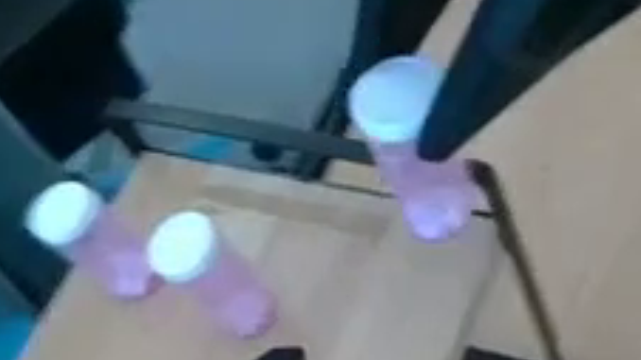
Q1. An arrow in the image starts at the bottle @ <194, 256> and ends at the white cap @ <398, 86>. Ignoring vertical movement, which way does it point, left or right?
A1. right

Q2. To push the white cap @ <398, 86> away from the bottle @ <194, 256>, should I put my hand on the right or left side of the white cap @ <398, 86>, as seen from the camera?
A2. left

